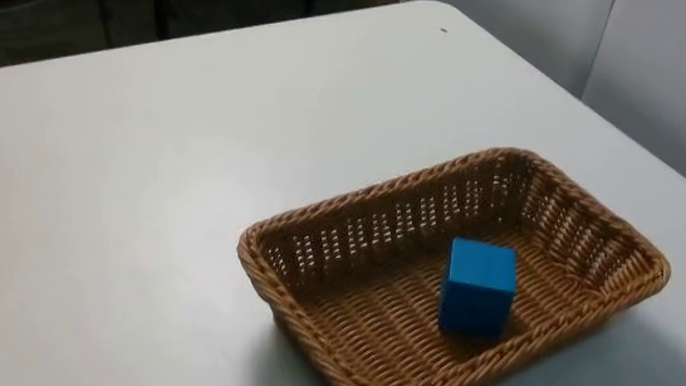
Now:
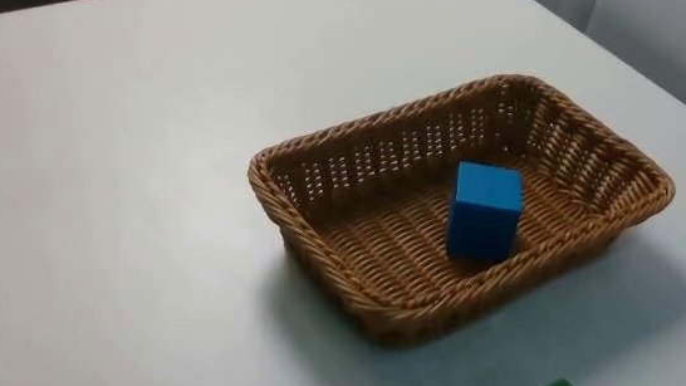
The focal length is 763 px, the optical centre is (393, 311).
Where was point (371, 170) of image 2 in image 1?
[363, 242]
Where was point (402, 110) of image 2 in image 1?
[396, 182]
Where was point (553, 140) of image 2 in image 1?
[548, 213]
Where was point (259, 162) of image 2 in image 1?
[249, 238]
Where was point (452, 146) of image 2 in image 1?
[447, 217]
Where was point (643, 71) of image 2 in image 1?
[639, 139]
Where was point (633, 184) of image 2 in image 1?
[628, 262]
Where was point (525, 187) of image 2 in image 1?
[520, 260]
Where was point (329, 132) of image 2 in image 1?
[322, 206]
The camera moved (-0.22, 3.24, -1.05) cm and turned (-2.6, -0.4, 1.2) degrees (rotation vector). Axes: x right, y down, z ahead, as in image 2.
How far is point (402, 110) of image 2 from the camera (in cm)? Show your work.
In image 1: (396, 182)
Lens distortion: small
Without the rotation = (396, 182) rotated by (2.6, 0.4, -1.2) degrees = (398, 146)
Parallax in y = 146 - 110 = 36 px
Pixels from centre = 146 - 311 = -165 px
Depth = (focal length · move down - pixels from centre · move ahead) / parallax = (763 · 3.24 - (-165) · (-1.05)) / 36 = (2472.12 - 173.25) / 36 = 2298.87 / 36 = 63.9 cm
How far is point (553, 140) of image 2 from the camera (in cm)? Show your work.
In image 1: (548, 213)
Lens distortion: small
Without the rotation = (548, 213) rotated by (2.6, 0.4, -1.2) degrees = (552, 174)
Parallax in y = 174 - 140 = 34 px
Pixels from centre = 174 - 311 = -137 px
Depth = (focal length · move down - pixels from centre · move ahead) / parallax = (763 · 3.24 - (-137) · (-1.05)) / 34 = (2472.12 - 143.85) / 34 = 2328.27 / 34 = 68.5 cm
